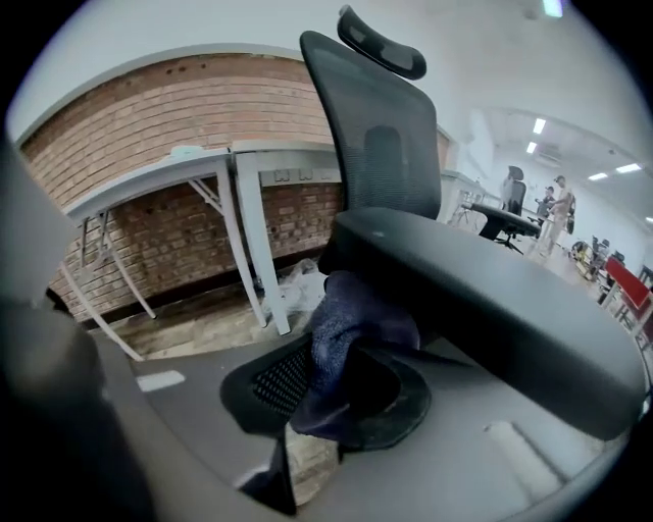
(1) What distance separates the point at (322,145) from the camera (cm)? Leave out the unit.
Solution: 36.9
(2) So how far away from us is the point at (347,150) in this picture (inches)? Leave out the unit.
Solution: 9.5
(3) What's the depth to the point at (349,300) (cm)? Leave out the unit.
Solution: 10.1
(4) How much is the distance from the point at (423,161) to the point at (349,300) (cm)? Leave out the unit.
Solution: 50.3
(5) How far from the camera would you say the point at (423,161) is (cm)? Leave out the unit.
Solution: 37.5
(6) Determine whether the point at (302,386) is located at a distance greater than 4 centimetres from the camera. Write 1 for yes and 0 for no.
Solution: 1
